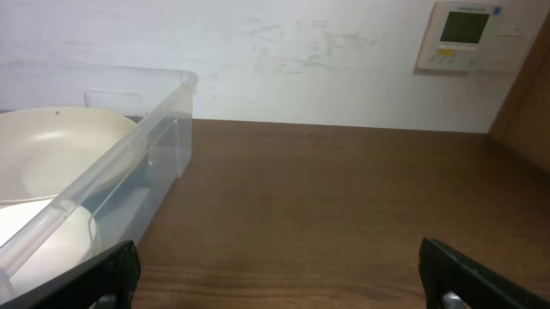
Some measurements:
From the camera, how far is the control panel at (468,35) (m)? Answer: 0.542 metres from the camera.
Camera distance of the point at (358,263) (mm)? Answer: 302 millimetres, roughly.
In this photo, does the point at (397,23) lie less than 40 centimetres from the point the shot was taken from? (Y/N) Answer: N
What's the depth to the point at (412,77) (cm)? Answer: I'd estimate 59.0 centimetres.
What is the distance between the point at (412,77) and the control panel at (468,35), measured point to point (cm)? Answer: My estimate is 12.1 centimetres.
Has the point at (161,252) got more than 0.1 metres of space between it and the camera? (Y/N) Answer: Y
